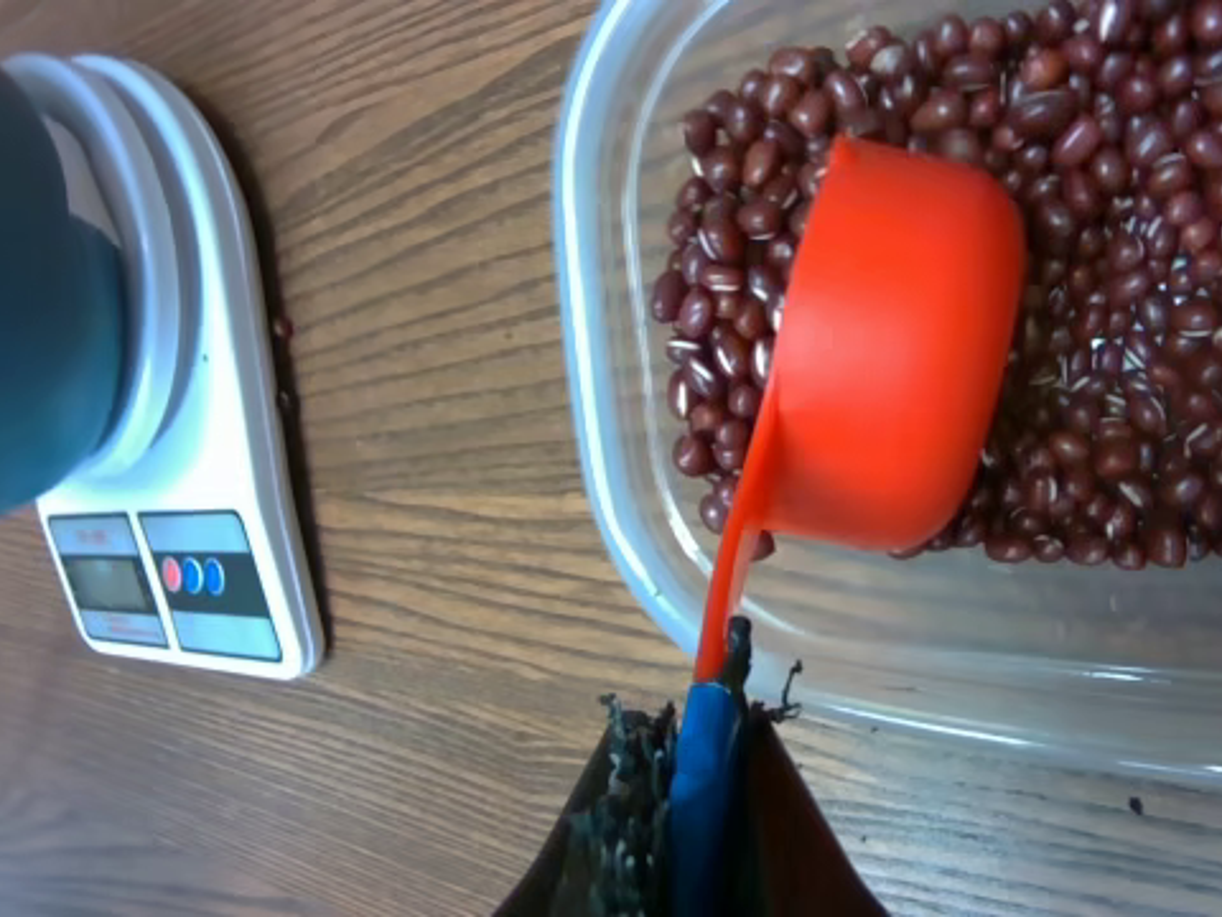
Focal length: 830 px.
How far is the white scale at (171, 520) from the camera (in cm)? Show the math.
Real size ≈ 21.4 cm
Edges: (89, 56), (197, 666)
Apparent size = √((197 − 89)² + (666 − 56)²) = 619 px
Distance = focal length × real size / apparent size = 830 × 21.4 / 619 = 28.7 cm
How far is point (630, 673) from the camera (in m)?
0.226
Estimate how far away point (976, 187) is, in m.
0.115
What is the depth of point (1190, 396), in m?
0.130
